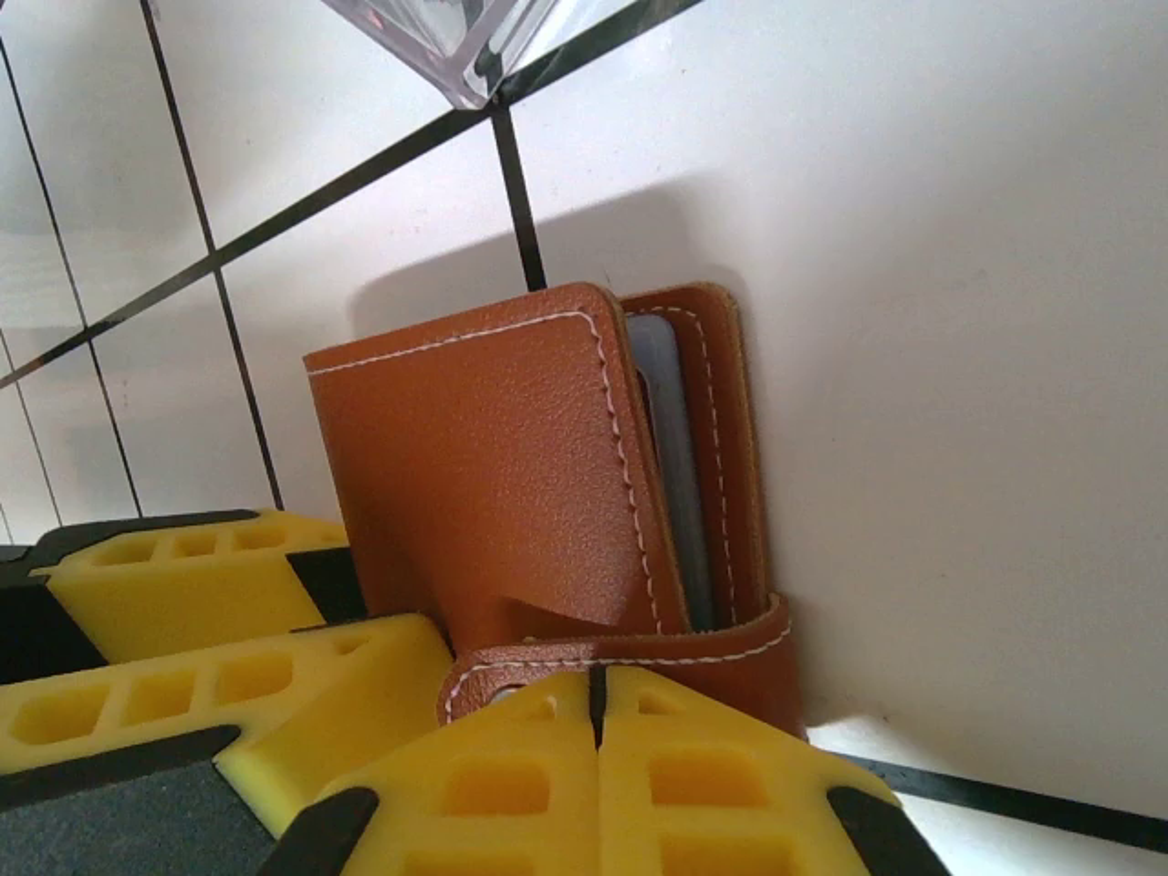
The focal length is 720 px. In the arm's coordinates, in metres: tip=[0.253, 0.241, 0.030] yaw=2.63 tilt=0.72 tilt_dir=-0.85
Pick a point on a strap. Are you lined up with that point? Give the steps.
Strap: at (621, 654)
Going straight down, the gripper lands at: (684, 648)
Error right in the picture ≈ 0.004 m
Error up in the picture ≈ 0.010 m
Picture right, in the arm's axes = (cos(yaw), sin(yaw)) = (cos(2.63), sin(2.63)) = (-0.872, 0.490)
Picture up, in the arm's axes = (-sin(yaw), cos(yaw)) = (-0.490, -0.872)
Move = error right × picture right + error up × picture up = 0.004 × (-0.872, 0.490) + 0.010 × (-0.490, -0.872) = (-0.008, -0.007) m
New position = tip + move = (0.253, 0.241) + (-0.008, -0.007) = (0.245, 0.234) m
Distance to move = √((-0.008)² + (-0.007)²) = 0.011 m
Lined up (within 0.02 m)? 0.011 < 0.02, so yes
